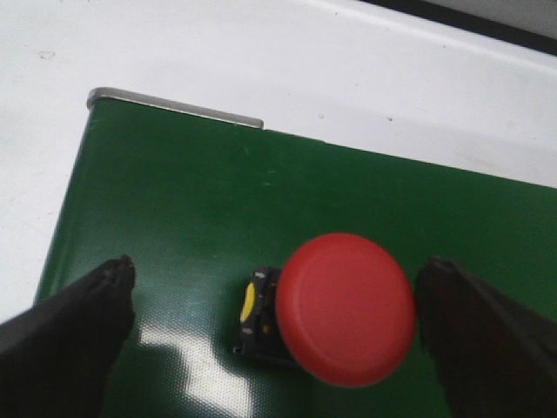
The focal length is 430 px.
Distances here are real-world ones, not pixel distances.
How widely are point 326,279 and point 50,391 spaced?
2.52 inches

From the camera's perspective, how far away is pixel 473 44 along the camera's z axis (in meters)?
0.372

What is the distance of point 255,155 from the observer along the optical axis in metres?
0.202

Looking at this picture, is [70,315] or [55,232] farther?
[55,232]

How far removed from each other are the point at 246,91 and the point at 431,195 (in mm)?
146

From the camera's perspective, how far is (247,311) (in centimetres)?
14.9

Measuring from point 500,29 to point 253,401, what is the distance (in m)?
0.375

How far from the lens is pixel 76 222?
0.172 metres

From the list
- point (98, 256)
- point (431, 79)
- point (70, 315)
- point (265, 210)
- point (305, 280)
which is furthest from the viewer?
point (431, 79)

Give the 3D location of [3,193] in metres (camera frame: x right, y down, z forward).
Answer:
(-0.149, 0.002, 0.234)

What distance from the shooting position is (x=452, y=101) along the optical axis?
1.124ft

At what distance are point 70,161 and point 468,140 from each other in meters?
0.281

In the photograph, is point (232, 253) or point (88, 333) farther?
point (232, 253)

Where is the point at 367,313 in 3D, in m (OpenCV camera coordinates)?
(0.022, 0.031, 0.109)

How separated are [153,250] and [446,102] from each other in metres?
0.264

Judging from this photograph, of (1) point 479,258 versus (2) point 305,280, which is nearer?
(2) point 305,280

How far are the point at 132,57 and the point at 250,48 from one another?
0.082 metres

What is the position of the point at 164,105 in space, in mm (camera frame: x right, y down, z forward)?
(-53, -39, 198)

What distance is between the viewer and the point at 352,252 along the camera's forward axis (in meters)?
0.114

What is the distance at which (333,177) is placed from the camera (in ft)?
0.684

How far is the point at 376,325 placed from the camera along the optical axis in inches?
4.25

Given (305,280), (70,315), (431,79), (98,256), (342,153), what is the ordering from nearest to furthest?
(70,315)
(305,280)
(98,256)
(342,153)
(431,79)

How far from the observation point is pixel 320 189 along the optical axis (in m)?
0.205
